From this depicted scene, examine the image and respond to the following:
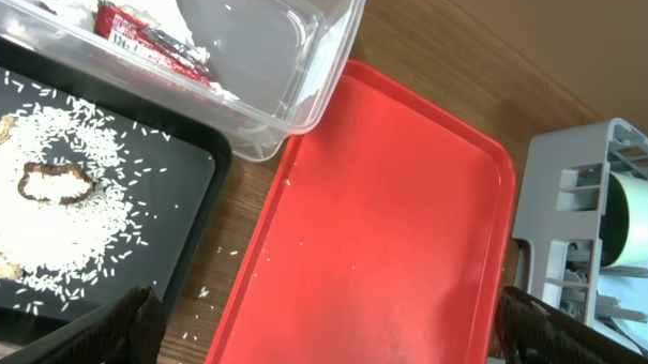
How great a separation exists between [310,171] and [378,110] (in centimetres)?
11.3

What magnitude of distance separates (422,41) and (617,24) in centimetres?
24.5

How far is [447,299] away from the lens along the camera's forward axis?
0.40m

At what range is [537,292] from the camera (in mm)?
391

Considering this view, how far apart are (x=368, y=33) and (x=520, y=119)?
0.26 meters

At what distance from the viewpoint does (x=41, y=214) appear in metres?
0.27

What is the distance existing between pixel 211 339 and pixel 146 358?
0.24 m

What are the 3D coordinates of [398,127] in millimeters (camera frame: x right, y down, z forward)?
(88, -63, 406)

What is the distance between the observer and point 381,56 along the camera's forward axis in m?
0.42

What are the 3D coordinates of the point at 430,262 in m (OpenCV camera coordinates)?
(0.121, 0.092, 0.394)

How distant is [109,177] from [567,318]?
31.8 centimetres

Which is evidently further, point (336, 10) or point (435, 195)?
point (435, 195)

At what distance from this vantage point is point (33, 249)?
10.35 inches

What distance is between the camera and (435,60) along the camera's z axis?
0.45 metres

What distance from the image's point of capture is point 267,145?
0.33 meters

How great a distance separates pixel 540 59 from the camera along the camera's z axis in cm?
51.8

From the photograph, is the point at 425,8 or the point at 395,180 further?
the point at 425,8

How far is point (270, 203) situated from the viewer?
33.2 centimetres

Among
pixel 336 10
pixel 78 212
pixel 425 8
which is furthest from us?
pixel 425 8

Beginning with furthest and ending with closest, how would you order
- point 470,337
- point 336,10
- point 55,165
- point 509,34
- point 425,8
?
point 509,34 → point 425,8 → point 470,337 → point 336,10 → point 55,165

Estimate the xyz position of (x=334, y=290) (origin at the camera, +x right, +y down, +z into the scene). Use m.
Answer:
(0.011, 0.108, 0.347)

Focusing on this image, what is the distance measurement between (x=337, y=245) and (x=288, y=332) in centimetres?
9.4

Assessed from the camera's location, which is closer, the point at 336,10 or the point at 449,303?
the point at 336,10
